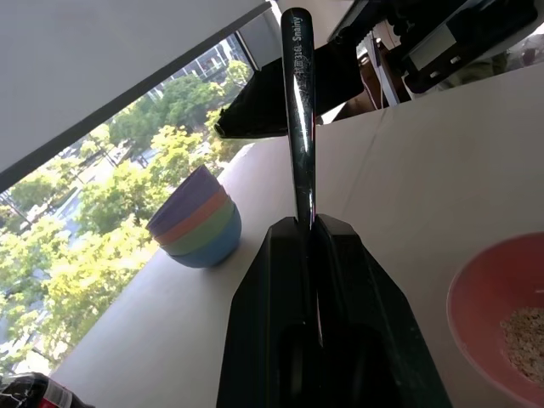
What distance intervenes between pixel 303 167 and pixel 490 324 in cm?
20.3

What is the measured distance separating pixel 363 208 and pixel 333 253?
0.326 m

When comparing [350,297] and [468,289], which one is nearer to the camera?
[350,297]

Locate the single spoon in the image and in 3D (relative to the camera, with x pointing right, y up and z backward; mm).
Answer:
(300, 119), at (8, 25, -97)

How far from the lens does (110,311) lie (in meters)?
0.597

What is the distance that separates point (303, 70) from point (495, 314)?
0.722ft

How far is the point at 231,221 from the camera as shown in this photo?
1.619 ft

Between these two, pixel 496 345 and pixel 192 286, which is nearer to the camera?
pixel 496 345

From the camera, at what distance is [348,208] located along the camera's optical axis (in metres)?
0.400

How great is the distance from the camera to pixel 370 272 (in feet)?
0.227

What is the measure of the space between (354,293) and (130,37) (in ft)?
3.466

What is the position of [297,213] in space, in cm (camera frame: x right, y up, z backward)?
(0.7, -0.2, -9.6)

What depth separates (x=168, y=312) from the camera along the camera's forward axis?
19.01 inches

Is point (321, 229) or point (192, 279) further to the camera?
point (192, 279)

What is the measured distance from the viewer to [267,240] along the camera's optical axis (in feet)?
0.265

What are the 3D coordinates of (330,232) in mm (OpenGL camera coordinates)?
(14, -6, -81)

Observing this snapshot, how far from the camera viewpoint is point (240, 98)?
0.140 m

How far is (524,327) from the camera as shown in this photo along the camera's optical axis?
0.216 metres
